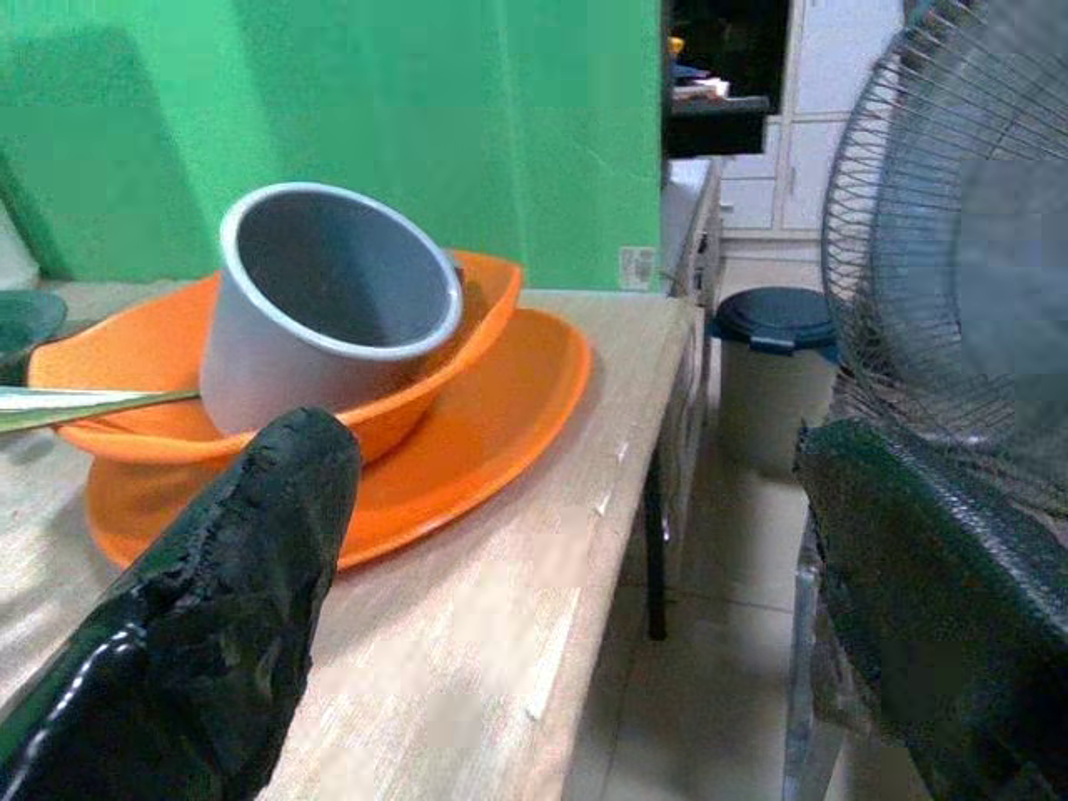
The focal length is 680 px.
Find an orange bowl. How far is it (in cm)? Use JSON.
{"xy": [146, 349], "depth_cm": 30.2}
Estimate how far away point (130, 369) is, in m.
0.29
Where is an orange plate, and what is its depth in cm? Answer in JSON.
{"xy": [498, 416], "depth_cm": 28.6}
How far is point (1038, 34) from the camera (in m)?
0.38
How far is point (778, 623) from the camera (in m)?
0.89
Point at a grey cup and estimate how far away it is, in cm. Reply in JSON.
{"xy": [339, 292], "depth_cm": 27.3}
